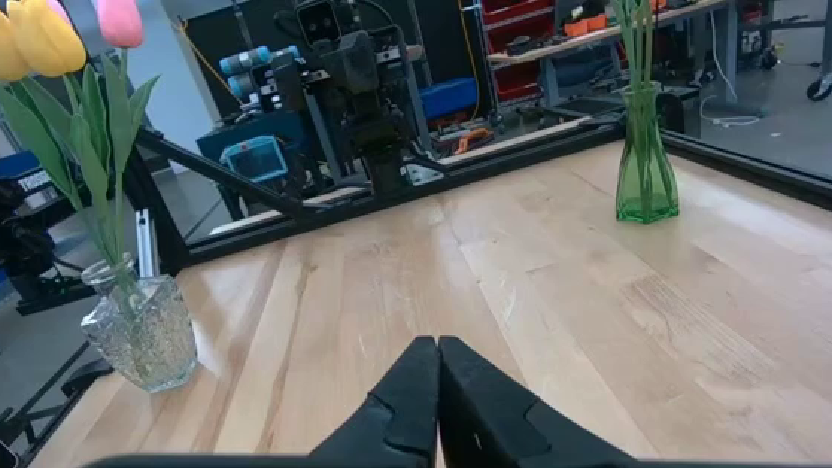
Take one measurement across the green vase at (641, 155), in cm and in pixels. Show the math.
Real span ≈ 12.6 cm
Endpoints: (634, 90), (649, 222)
Span in the image = √((649 − 634)² + (222 − 90)²) = 133 px
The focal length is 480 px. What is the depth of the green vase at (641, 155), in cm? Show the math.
Distance = focal length × real span / span in the image = 480 × 12.6 / 133 = 45.5 cm
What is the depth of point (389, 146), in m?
0.71
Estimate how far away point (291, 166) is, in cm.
294.6
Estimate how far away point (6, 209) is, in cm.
63.0
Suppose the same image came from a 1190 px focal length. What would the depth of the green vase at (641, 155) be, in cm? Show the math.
Distance = focal length × real span / span in the image = 1190 × 12.6 / 133 = 112.7 cm
